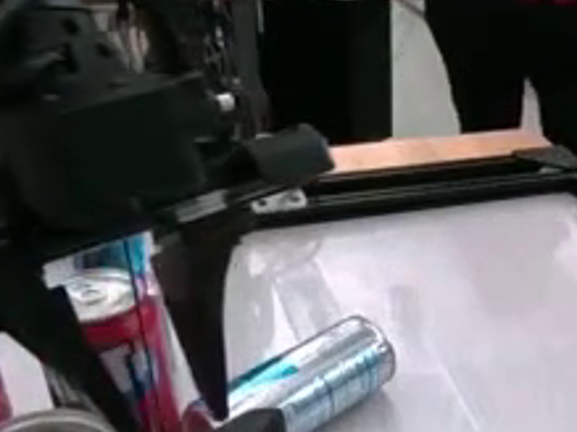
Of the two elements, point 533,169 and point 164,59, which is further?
point 533,169

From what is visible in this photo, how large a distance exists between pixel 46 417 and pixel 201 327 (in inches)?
2.78

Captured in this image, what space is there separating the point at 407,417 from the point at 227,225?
269mm

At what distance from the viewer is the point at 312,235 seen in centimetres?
81.5

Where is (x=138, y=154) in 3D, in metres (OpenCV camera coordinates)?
(-0.046, -0.019, 0.297)

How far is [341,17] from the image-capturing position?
3073 millimetres

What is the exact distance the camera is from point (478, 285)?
71.3cm

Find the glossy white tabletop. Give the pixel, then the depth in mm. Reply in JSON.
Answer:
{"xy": [541, 370], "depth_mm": 595}

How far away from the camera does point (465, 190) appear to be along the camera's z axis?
867mm

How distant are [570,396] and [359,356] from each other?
153 mm

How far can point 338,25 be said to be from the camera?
10.127 feet

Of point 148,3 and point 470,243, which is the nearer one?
point 148,3

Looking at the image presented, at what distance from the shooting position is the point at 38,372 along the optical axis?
2.123 feet

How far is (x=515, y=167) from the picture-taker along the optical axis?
91.8 centimetres

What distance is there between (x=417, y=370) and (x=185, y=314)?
286mm

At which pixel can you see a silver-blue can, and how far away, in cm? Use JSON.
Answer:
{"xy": [304, 378], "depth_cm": 52.7}

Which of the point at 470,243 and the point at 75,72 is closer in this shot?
the point at 75,72

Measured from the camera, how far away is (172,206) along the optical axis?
0.337m

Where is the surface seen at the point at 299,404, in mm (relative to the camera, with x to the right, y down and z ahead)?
(7, 113, 519)
